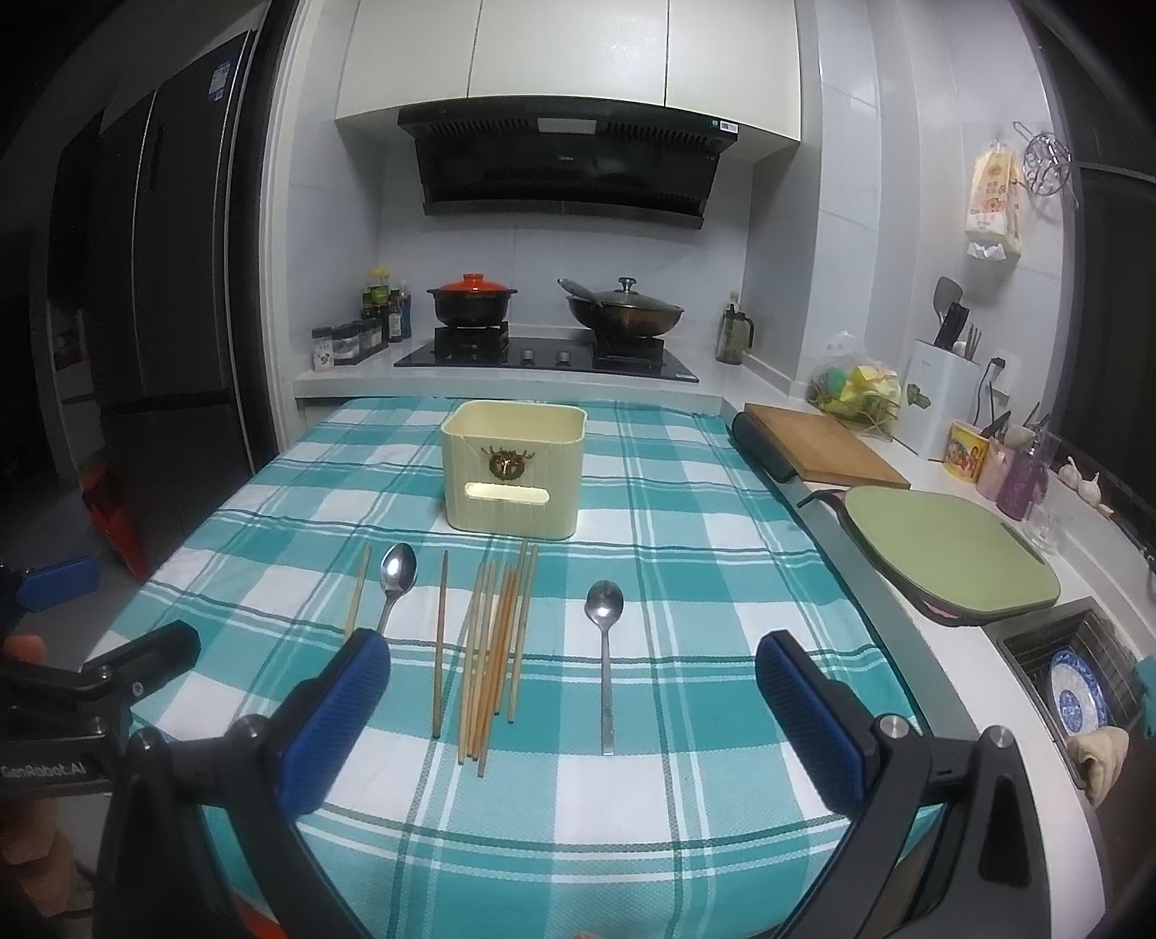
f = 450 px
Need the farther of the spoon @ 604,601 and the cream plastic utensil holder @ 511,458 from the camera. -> cream plastic utensil holder
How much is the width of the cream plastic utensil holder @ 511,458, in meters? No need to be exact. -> 0.15
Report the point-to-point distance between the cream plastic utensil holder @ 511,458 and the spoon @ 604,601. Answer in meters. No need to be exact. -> 0.18
